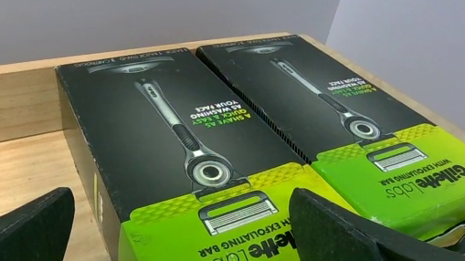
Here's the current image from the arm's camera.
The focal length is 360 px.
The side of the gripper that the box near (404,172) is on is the right.
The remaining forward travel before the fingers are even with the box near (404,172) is 0.024 m.
